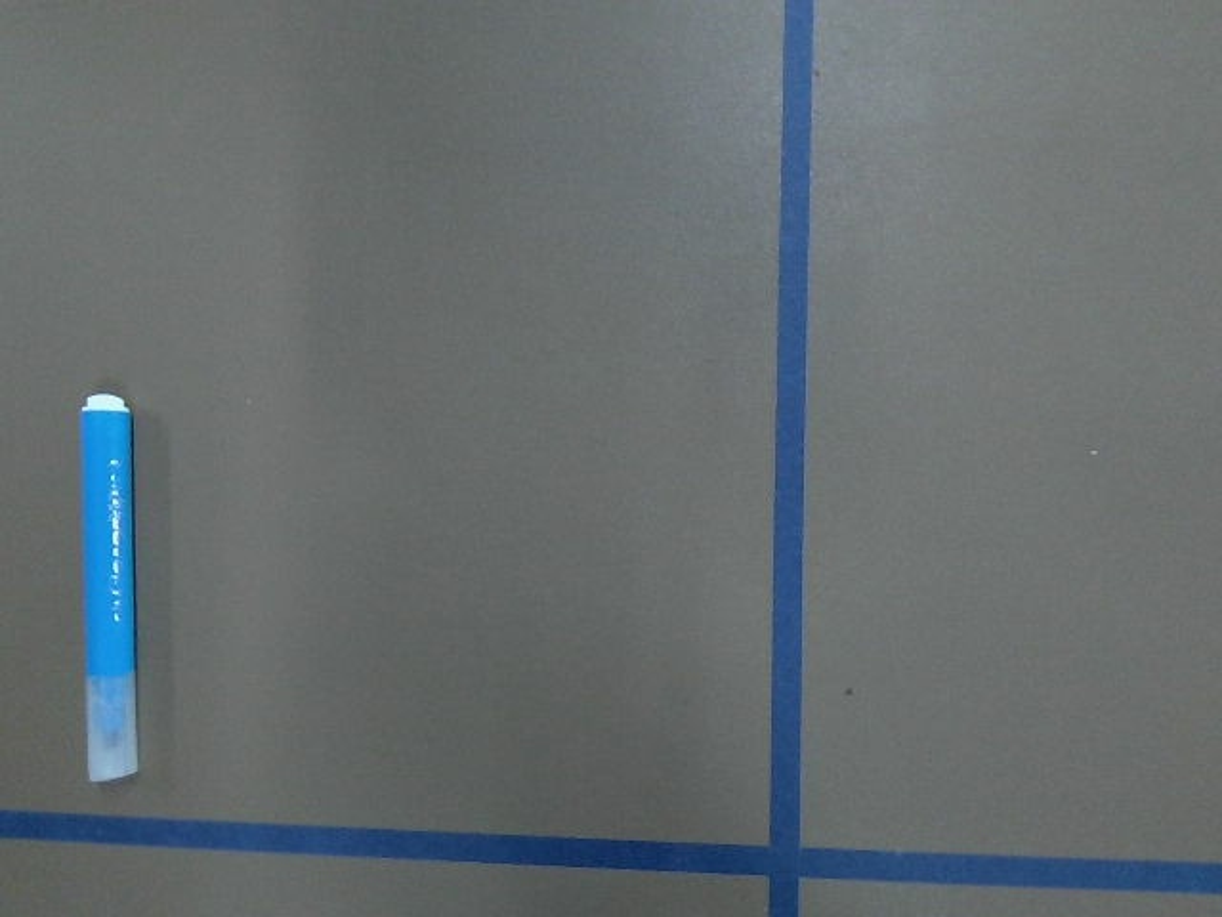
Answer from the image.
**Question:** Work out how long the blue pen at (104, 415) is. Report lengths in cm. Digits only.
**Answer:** 13.4

